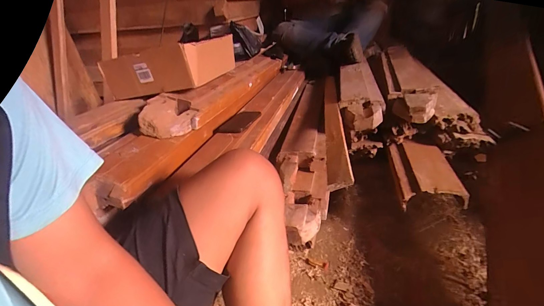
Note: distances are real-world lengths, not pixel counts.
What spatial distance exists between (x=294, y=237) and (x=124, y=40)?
162.5 centimetres

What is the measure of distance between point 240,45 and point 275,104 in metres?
0.260

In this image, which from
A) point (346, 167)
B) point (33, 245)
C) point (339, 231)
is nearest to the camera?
point (33, 245)

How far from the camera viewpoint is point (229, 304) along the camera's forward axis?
359 millimetres

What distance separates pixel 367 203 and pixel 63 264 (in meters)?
0.857

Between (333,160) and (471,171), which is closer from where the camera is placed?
(333,160)

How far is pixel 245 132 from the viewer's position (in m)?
0.727

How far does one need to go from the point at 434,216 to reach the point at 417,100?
37.3 cm

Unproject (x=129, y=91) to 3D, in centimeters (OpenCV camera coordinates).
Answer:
(-38.3, -16.6, 71.5)

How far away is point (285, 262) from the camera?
37.9 centimetres

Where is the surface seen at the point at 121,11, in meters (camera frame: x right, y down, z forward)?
(-0.865, -0.813, 1.531)

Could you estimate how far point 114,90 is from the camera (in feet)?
2.403

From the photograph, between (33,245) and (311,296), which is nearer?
(33,245)

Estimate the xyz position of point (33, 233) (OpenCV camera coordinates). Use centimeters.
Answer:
(-20.1, 6.7, 22.5)

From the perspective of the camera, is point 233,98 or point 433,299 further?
point 233,98

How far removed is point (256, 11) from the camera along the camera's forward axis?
157.5cm

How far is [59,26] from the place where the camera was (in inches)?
58.87

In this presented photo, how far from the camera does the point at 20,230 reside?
21.7 centimetres

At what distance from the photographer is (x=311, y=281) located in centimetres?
66.2

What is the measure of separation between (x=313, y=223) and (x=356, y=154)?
41.3cm

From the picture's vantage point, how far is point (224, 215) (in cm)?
38.0

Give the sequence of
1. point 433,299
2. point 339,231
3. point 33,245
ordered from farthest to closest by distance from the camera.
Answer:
1. point 339,231
2. point 433,299
3. point 33,245

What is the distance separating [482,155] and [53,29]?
209.4cm
